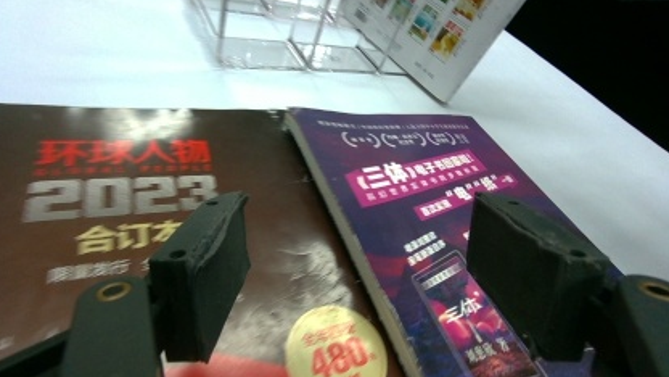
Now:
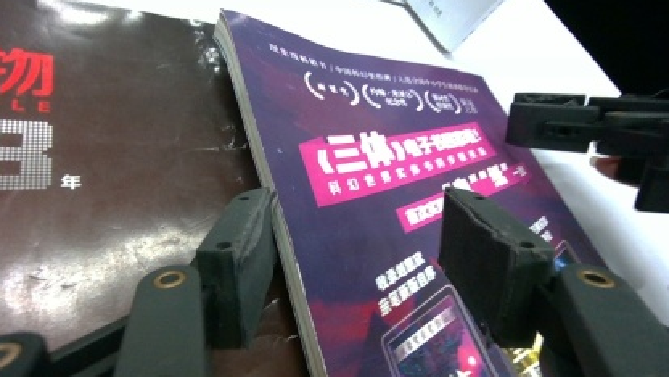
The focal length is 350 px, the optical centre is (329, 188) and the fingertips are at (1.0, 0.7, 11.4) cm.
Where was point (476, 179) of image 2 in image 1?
[472, 186]
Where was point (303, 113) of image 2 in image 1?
[344, 157]
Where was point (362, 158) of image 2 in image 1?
[387, 179]
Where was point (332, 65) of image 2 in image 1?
[358, 125]
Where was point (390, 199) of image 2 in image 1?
[408, 202]
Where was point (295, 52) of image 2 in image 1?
[334, 122]
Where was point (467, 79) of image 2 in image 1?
[458, 120]
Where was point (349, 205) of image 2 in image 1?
[381, 206]
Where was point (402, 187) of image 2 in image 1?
[417, 194]
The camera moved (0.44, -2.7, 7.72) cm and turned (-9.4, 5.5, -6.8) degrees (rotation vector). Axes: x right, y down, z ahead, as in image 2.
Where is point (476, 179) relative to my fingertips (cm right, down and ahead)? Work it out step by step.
Same point in image 1: (472, 186)
Lens distortion: small
With the camera's turn undone = (472, 186) rotated by (9.4, -5.5, 6.8) degrees = (438, 144)
Parallax in x = 438 - 476 = -38 px
Pixels from centre = 438 - 329 = 109 px
Depth = (focal length * move right - pixels from centre * move ahead) / parallax = (350 * 0.44 - 109 * 7.72) / (-38) = (154 - 841.48) / (-38) = -687.48 / (-38) = 18.1 cm
Right of the camera = (x - centre x) * depth / focal length = (476 - 329) * 18.1 / 350 = 7.6 cm
Down from the camera = (y - centre y) * depth / focal length = (179 - 188) * 18.1 / 350 = -0.5 cm
From the fingertips = (right, down, depth) - fingertips = (7.6, -0.5, 18.1) - (1.0, 0.7, 11.4) = (6.6, -1.2, 6.7) cm
Between the fingers? no
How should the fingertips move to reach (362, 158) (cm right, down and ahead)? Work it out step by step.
Same point in image 1: (387, 179)
Lens distortion: small
With the camera's turn undone = (387, 179) rotated by (9.4, -5.5, 6.8) degrees = (358, 126)
Parallax in y = 126 - 158 = -32 px
Pixels from centre = 126 - 188 = -62 px
Depth = (focal length * move down - pixels from centre * move ahead) / parallax = (350 * (-2.7) - (-62) * 7.72) / (-32) = (-945 - (-478.64)) / (-32) = -466.36 / (-32) = 14.6 cm
Right of the camera = (x - centre x) * depth / focal length = (362 - 329) * 14.6 / 350 = 1.4 cm
Down from the camera = (y - centre y) * depth / focal length = (158 - 188) * 14.6 / 350 = -1.3 cm
From the fingertips = (right, down, depth) - fingertips = (1.4, -1.3, 14.6) - (1.0, 0.7, 11.4) = (0.4, -2.0, 3.2) cm
Between the fingers? no
